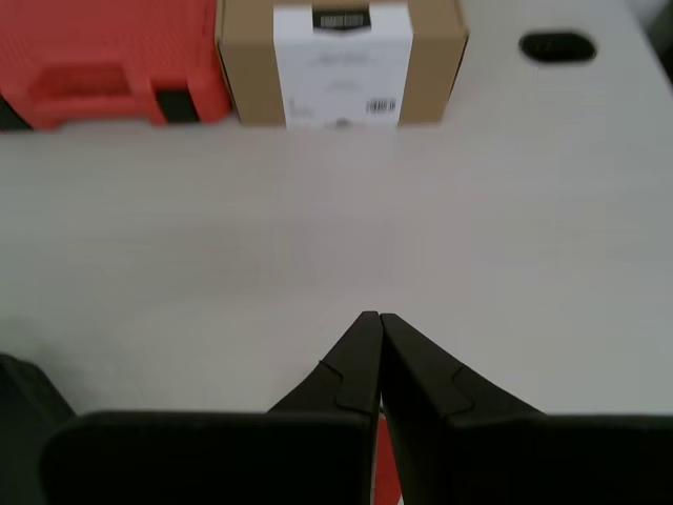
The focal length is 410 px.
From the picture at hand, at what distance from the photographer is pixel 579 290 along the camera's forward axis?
364 millimetres

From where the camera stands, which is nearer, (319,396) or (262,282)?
(319,396)

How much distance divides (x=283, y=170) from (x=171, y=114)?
0.12 meters

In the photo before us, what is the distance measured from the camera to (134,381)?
326mm

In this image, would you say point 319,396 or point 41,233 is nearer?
point 319,396

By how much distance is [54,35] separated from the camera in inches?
14.80

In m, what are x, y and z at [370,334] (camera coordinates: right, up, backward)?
(0.006, -0.017, -0.089)

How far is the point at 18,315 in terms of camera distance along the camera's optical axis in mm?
341

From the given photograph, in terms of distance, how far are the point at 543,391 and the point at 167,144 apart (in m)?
0.42

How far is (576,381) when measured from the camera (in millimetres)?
334

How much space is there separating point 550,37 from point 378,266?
370mm

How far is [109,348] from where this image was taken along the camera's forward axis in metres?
0.33

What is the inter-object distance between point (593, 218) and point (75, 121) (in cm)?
53.4

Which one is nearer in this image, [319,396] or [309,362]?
[319,396]

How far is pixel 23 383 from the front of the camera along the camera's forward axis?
29.7cm

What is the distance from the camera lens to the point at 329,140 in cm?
42.3

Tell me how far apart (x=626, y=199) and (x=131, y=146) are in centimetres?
49.9

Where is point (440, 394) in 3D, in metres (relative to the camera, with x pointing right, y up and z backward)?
(0.015, -0.022, -0.063)

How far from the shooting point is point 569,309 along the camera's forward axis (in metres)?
0.36

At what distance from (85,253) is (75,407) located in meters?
0.13

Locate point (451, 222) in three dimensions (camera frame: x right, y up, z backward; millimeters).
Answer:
(104, 31, -390)
